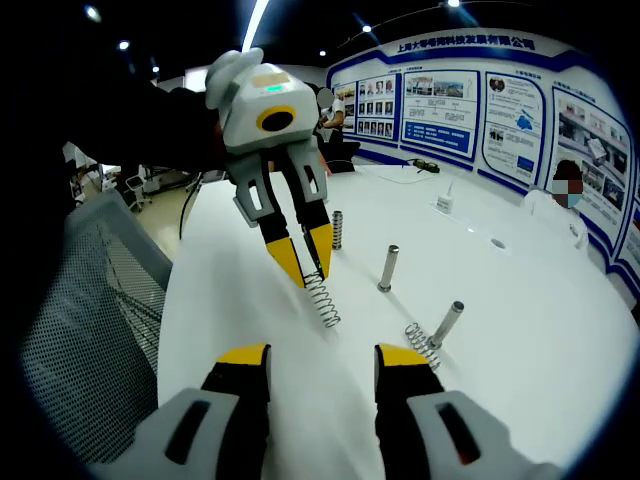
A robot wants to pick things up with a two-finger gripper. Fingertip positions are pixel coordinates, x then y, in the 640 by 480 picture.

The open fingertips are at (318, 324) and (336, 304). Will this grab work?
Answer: Yes

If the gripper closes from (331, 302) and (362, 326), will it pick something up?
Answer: No

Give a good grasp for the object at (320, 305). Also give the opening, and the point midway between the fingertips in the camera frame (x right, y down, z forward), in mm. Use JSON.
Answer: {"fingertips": [[315, 327], [340, 304]], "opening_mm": 38, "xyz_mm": [5, 67, 198]}

